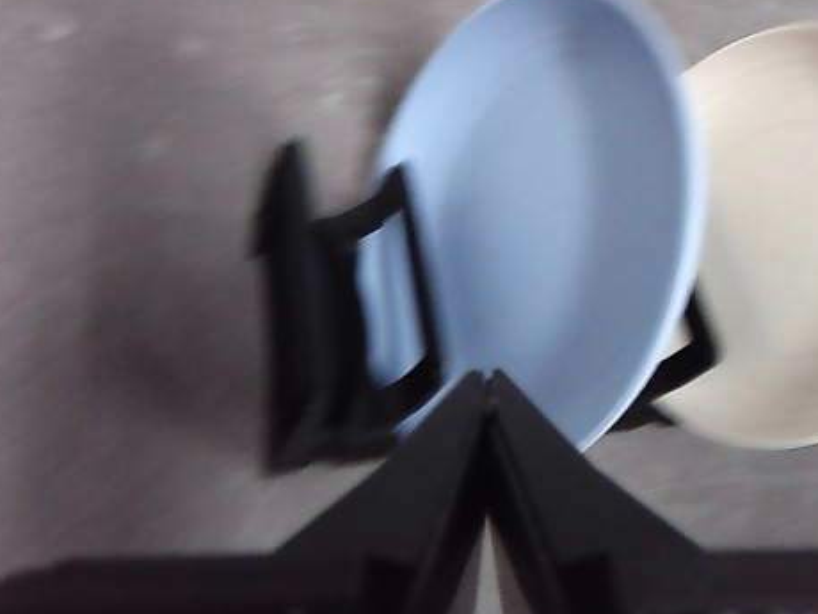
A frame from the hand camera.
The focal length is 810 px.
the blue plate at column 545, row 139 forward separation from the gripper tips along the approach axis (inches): 9.3
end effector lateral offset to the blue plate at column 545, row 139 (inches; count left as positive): -1.0
